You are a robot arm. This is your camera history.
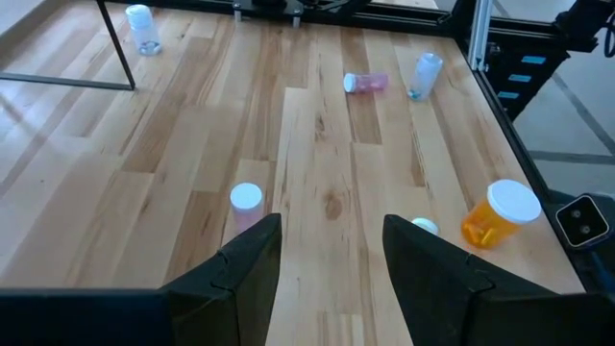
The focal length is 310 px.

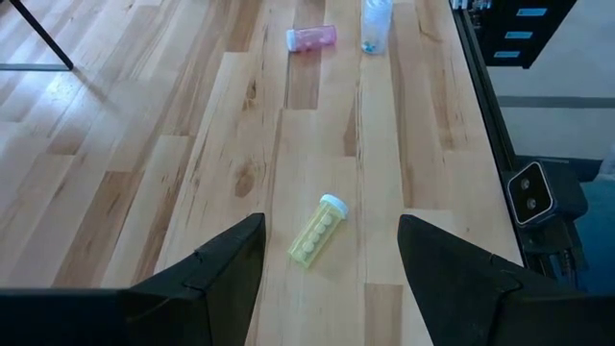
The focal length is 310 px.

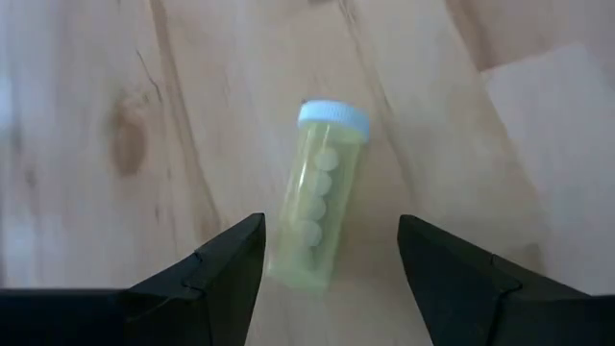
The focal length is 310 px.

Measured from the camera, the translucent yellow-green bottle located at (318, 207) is 12 centimeters away.
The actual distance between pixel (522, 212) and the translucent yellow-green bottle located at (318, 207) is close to 8 centimeters.
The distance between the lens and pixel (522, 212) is 12 centimeters.
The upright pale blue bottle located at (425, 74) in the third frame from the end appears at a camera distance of 43 centimeters.
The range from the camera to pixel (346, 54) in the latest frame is 14 centimeters.
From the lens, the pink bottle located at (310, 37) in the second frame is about 40 centimeters away.
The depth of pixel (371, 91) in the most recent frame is 13 centimeters.
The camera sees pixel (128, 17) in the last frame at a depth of 15 centimeters.
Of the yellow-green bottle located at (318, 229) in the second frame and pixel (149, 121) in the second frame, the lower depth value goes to the yellow-green bottle located at (318, 229) in the second frame.
